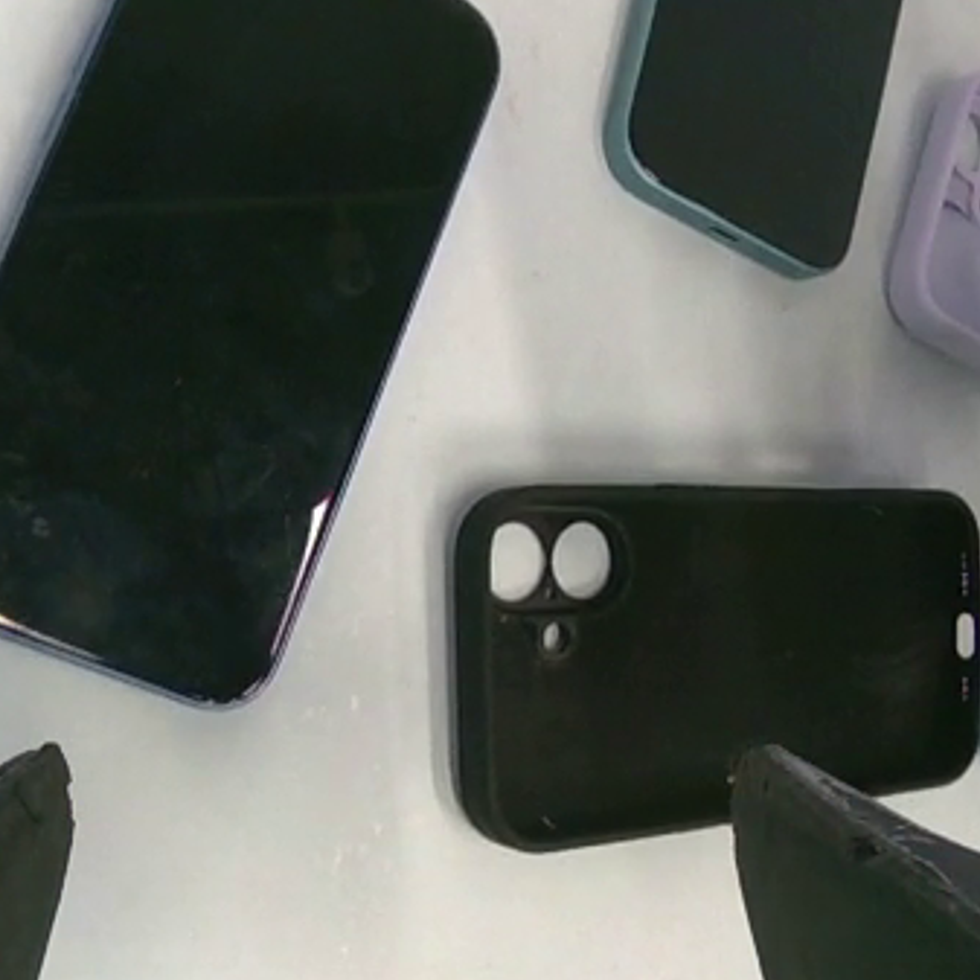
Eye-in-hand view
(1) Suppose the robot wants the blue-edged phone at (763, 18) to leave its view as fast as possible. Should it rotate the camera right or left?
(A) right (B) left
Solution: (B)
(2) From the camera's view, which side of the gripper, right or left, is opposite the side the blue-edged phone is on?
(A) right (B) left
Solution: (B)
